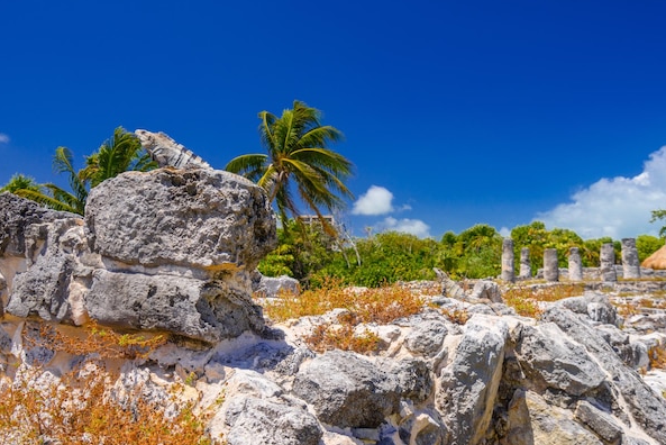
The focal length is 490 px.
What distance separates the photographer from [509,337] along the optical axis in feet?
14.4

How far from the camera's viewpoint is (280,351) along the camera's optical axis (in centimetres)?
337

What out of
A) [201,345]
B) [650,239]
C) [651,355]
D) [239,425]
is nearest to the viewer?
[239,425]

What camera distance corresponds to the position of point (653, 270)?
27741 mm

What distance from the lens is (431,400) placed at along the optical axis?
376 cm

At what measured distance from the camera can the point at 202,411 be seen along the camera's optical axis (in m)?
2.72

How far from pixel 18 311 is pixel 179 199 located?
147cm

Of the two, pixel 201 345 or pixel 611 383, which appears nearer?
pixel 201 345

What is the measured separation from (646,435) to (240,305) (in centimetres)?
354

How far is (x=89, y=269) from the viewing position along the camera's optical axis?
3.26 m

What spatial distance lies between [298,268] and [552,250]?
1380 cm

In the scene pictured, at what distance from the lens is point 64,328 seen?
11.0 feet

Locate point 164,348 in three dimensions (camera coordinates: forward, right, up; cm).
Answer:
(311, -108, -81)

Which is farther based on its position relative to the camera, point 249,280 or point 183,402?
point 249,280

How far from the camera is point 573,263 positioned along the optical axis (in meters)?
25.2

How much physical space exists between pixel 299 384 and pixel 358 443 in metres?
0.49

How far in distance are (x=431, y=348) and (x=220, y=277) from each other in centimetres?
179

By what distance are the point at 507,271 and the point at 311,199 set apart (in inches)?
575

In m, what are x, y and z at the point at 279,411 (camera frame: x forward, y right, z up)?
(2.61, -0.29, -1.02)

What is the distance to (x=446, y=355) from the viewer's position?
13.0 ft

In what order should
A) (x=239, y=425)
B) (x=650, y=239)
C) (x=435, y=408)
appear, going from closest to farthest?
(x=239, y=425), (x=435, y=408), (x=650, y=239)

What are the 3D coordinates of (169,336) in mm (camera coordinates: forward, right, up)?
(3138, -1060, -737)

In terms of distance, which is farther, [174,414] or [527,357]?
[527,357]
